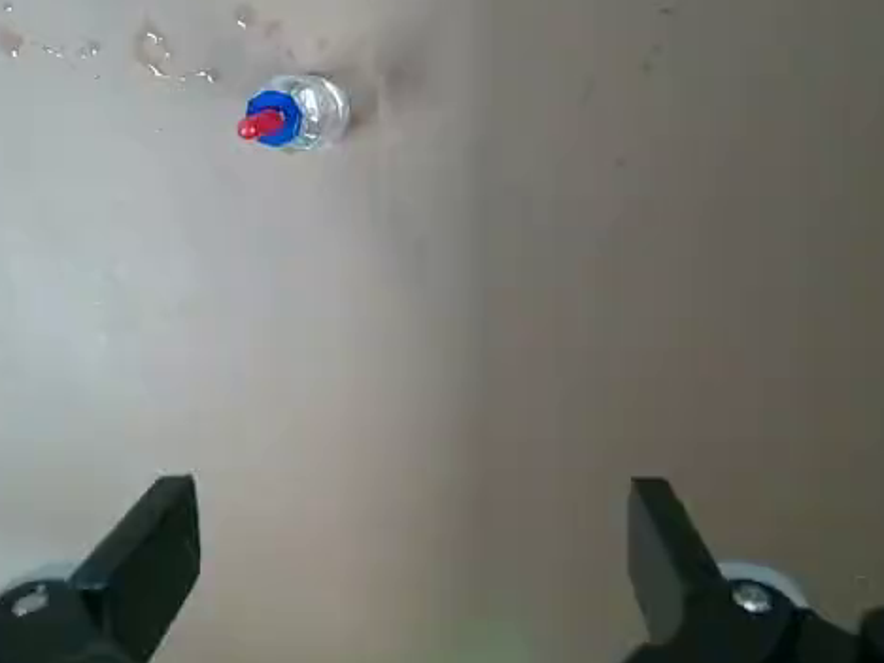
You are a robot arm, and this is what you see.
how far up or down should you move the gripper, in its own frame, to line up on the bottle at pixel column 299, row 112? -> The gripper should go 9.3 centimeters up.
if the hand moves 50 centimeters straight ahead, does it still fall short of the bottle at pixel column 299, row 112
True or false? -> false
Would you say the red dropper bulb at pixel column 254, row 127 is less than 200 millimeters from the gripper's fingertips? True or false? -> false
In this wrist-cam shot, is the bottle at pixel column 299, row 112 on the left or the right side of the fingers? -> Left, as far as I can tell.
